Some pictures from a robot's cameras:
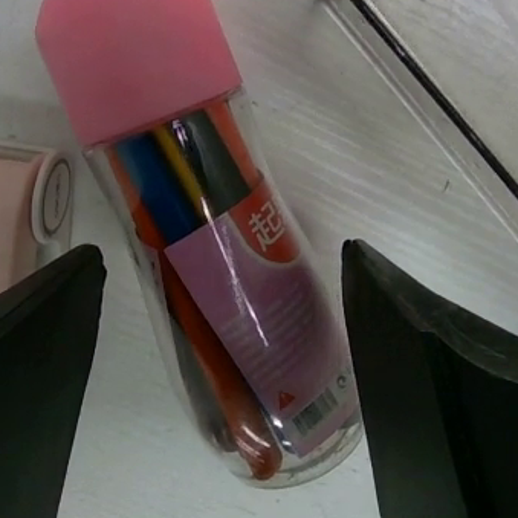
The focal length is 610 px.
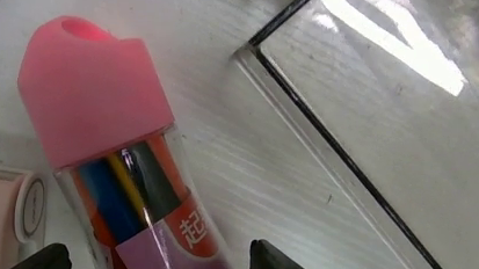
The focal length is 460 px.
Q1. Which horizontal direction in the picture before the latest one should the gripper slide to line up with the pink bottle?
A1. left

